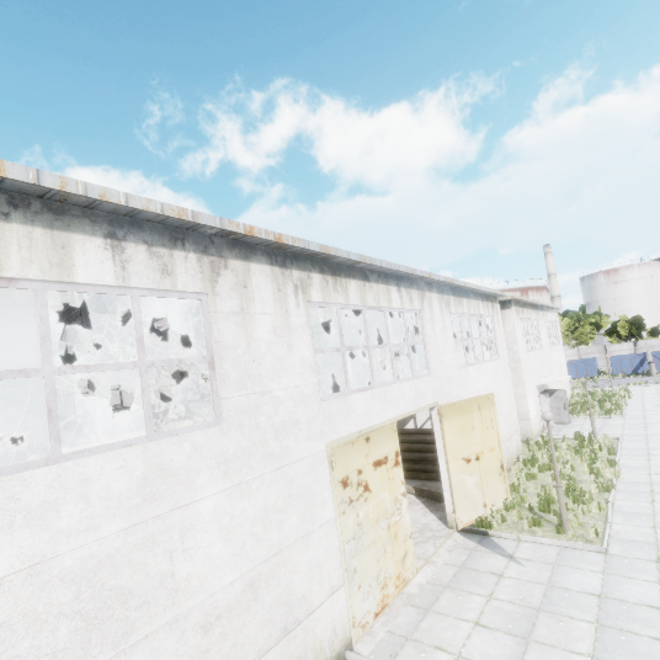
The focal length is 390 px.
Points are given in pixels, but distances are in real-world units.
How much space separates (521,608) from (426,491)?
6.78m

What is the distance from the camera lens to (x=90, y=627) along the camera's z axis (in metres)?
4.20

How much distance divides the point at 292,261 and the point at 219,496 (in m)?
4.57

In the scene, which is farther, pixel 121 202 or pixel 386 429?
pixel 386 429

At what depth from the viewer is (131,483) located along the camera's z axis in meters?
4.82

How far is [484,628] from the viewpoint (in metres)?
7.68

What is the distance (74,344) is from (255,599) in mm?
10710

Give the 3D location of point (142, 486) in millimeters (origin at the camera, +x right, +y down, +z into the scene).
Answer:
(-2414, 2022, 4912)

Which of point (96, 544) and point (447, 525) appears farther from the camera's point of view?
point (447, 525)

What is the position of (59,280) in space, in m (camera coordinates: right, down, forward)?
(-3.20, -0.58, 4.61)

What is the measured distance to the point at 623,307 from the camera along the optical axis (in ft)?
251

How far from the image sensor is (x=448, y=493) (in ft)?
39.7

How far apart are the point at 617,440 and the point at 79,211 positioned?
2434 cm

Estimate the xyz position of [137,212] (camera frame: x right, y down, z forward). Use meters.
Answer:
(-2.58, -1.55, 5.27)

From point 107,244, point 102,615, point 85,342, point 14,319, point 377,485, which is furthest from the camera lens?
point 14,319

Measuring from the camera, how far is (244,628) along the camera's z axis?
224 inches

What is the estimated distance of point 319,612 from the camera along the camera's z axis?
6.95 meters

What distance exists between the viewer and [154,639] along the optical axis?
4691 millimetres

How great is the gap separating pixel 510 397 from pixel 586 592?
11.4 m

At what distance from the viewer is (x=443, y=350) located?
1353 cm

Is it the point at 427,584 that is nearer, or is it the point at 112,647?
the point at 112,647

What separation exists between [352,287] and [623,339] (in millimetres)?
58937

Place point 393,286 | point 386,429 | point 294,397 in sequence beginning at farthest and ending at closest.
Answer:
point 393,286 → point 386,429 → point 294,397
